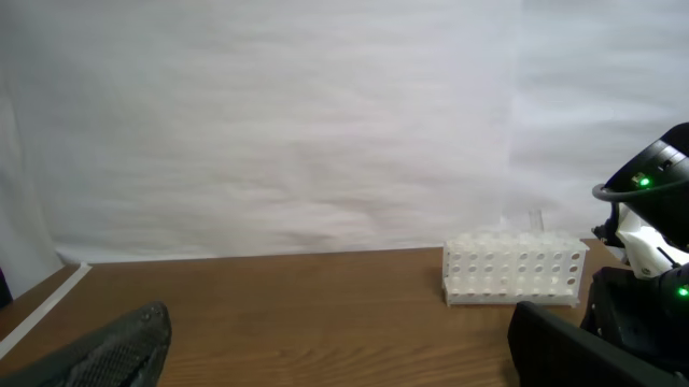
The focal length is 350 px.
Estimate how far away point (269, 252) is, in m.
0.70
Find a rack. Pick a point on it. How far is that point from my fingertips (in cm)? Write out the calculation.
Where the fingertips would meet: at (337, 323), depth ~ 9.6 cm
Rack: at (515, 268), depth ~ 48.6 cm
Ahead = object depth - fingertip depth = 48.6 - 9.6 = 39.0 cm
Right of the fingertips ~ 25.0 cm
Down from the fingertips ~ 6.8 cm
Total distance = sqrt(ahead**2 + right**2 + down**2) = sqrt(39.0**2 + 25.0**2 + 6.8**2) = 46.8 cm
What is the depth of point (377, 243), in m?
0.69
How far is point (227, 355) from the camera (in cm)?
43.7
